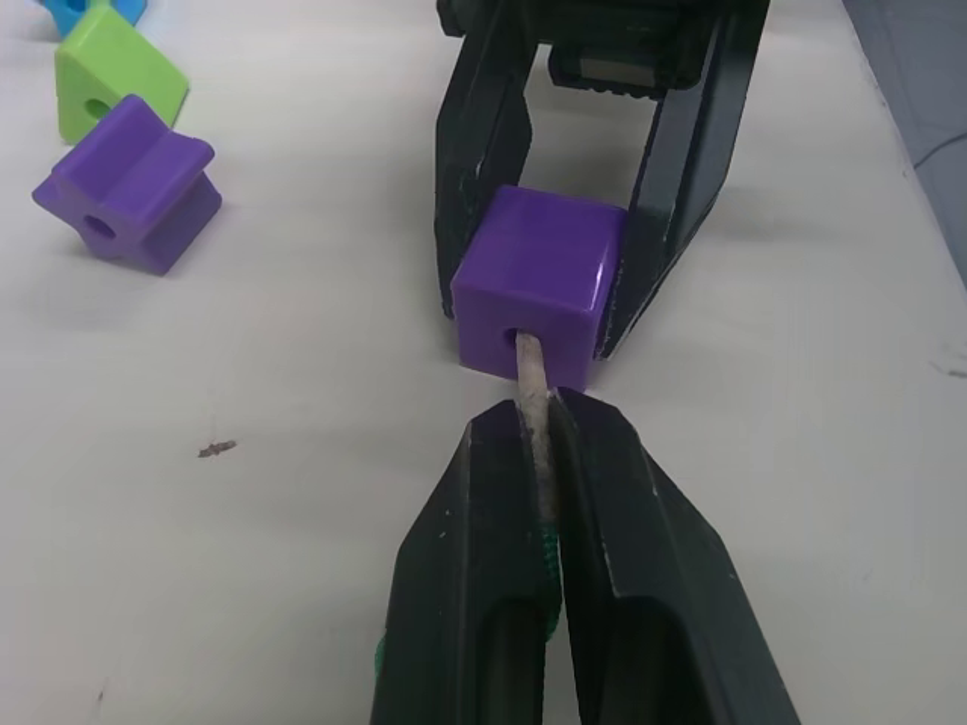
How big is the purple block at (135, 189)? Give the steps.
Real span ~ 3.6 cm
Edges: (88, 247), (180, 135)
Span in pixels = sqrt((180 - 88)**2 + (247 - 135)**2) = 145 px
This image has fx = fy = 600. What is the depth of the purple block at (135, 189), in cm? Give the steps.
Depth = focal length * real span / span in pixels = 600 * 3.6 / 145 = 14.9 cm
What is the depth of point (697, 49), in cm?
11.6
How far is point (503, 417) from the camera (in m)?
0.09
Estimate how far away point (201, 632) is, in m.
0.10
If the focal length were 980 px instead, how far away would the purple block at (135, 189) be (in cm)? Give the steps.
Depth = focal length * real span / span in pixels = 980 * 3.6 / 145 = 24.3 cm
